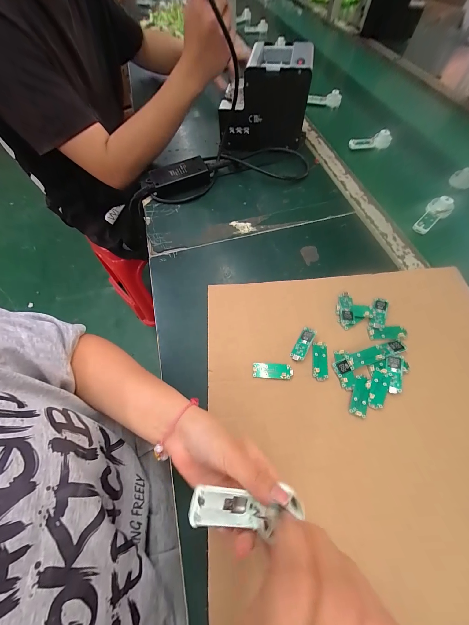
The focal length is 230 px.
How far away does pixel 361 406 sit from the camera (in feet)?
0.93

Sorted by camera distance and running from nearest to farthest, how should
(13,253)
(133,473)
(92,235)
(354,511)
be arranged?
(354,511) → (133,473) → (92,235) → (13,253)

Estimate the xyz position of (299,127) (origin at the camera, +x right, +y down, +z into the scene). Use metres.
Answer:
(0.137, -0.392, 0.492)

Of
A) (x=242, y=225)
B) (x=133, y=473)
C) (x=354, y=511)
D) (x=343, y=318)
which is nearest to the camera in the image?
(x=354, y=511)

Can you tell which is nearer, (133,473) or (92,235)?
(133,473)

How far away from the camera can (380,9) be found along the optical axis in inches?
31.80

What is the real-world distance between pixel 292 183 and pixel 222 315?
13.43 inches

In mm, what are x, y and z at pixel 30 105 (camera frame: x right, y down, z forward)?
(-371, -377, 423)

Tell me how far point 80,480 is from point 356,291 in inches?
15.55

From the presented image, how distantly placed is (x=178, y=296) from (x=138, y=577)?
1.396 feet

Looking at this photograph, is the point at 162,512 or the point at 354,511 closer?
the point at 354,511

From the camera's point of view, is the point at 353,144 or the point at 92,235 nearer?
the point at 353,144

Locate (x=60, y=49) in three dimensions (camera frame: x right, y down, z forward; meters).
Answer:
(-0.335, -0.507, 0.447)

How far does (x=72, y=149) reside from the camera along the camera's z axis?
46.5 centimetres

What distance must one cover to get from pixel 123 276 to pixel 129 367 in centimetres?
76.5

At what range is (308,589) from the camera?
11.2cm

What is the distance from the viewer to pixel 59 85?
0.41 m

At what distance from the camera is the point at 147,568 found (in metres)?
0.23

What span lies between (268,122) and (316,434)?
593mm

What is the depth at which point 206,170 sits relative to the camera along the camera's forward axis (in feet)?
1.53

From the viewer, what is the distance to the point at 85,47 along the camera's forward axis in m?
0.49

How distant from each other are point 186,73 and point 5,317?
50.1 centimetres

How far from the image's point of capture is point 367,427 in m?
0.27
